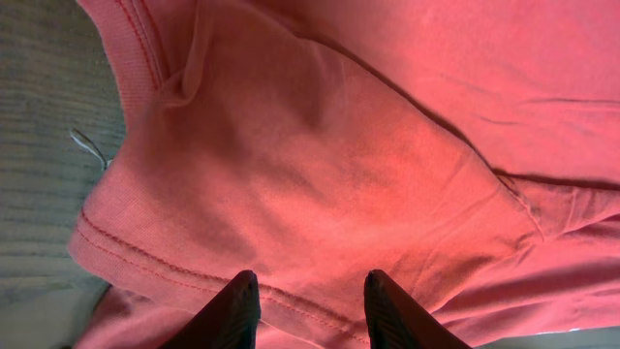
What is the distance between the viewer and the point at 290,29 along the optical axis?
0.139 meters

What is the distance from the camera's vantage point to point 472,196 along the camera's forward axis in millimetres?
185

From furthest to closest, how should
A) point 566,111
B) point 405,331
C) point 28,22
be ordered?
point 566,111 → point 28,22 → point 405,331

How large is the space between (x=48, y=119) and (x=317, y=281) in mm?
142

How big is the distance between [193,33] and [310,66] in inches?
2.01

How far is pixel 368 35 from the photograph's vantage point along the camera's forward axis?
15.1 cm

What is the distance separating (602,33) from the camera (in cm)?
19.1

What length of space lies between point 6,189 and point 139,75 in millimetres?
71

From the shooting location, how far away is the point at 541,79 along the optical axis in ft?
0.615

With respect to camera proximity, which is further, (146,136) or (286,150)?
(286,150)

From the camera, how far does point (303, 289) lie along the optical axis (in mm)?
168

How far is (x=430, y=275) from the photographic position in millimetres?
196

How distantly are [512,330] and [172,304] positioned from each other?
9.29 inches

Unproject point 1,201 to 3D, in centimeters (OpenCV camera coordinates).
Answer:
(-12.6, 1.1, 12.7)

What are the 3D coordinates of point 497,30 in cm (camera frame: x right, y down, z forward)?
(10.1, -7.9, 17.0)

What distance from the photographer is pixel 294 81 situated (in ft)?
0.464

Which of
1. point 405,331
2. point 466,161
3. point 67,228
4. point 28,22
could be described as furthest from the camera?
point 466,161

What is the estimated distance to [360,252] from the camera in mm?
177

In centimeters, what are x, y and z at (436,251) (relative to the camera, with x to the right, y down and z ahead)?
(7.7, 4.7, 19.4)

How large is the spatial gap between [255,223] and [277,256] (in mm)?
22

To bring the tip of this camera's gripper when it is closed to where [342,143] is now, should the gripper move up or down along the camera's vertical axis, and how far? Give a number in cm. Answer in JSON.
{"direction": "up", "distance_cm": 4.9}

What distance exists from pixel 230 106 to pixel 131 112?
0.041m

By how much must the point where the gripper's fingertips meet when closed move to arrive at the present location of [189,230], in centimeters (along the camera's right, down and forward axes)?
(-5.0, -1.1, 3.6)

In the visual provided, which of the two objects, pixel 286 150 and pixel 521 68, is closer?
pixel 286 150

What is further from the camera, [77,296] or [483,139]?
[483,139]

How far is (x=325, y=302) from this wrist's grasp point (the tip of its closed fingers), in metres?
0.087

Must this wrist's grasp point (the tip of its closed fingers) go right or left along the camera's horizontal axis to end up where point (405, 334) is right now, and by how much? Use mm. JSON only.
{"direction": "right", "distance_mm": 19}
